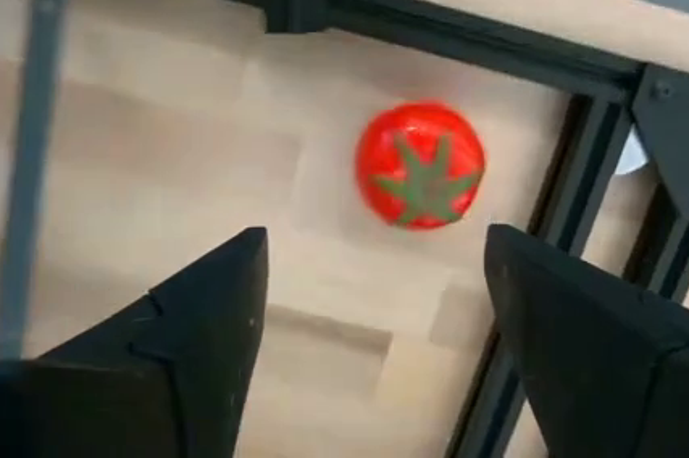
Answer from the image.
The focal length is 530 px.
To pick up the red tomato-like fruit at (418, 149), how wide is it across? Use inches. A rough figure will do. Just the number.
2
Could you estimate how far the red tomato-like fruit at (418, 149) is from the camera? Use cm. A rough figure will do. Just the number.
21
